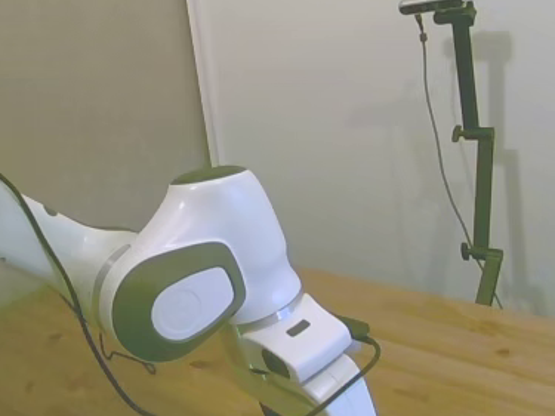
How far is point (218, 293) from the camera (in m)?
0.455
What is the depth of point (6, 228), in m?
0.487
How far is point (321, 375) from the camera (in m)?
0.473
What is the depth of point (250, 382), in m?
0.592
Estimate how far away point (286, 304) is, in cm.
50.5
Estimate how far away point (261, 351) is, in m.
0.492
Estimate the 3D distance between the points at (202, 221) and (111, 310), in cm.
9.8
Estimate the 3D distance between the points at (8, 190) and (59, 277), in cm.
9.2
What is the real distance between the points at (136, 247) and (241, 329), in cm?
12.0
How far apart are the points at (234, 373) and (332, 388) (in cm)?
18.0
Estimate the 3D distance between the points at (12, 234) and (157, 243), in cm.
13.2
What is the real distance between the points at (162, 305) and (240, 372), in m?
0.209
